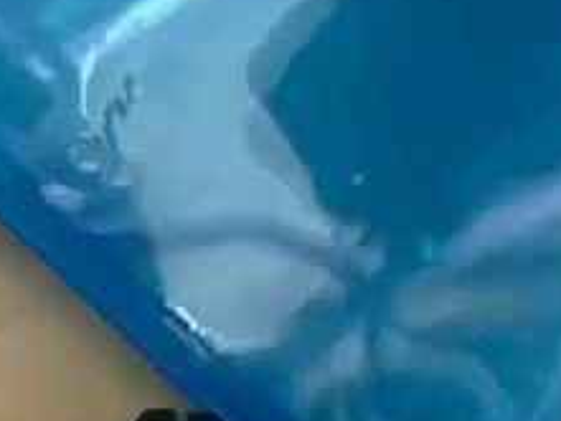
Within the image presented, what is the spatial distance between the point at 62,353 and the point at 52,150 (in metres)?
0.025

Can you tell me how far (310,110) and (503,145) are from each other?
28 mm

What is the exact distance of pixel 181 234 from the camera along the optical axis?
0.334 ft

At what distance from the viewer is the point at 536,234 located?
0.397ft

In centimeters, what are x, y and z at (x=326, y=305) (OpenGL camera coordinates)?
(0.5, -1.2, -10.9)

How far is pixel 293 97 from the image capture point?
0.355 ft

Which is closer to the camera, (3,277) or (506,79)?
(3,277)

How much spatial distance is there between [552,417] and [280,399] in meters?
0.041

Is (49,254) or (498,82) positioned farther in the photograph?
(498,82)

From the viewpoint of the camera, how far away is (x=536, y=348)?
0.121 metres

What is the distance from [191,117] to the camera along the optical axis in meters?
0.103

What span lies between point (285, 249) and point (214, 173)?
0.52 inches

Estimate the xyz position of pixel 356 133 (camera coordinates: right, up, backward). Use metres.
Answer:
(0.009, 0.010, -0.111)

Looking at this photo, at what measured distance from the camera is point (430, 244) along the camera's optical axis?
11.4 centimetres

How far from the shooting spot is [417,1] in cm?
11.5

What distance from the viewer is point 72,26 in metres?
0.099

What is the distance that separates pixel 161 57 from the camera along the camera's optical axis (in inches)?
4.05

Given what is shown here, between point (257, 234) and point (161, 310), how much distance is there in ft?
0.051

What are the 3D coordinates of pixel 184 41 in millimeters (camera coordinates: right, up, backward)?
(-12, 21, -104)

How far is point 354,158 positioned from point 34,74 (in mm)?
42
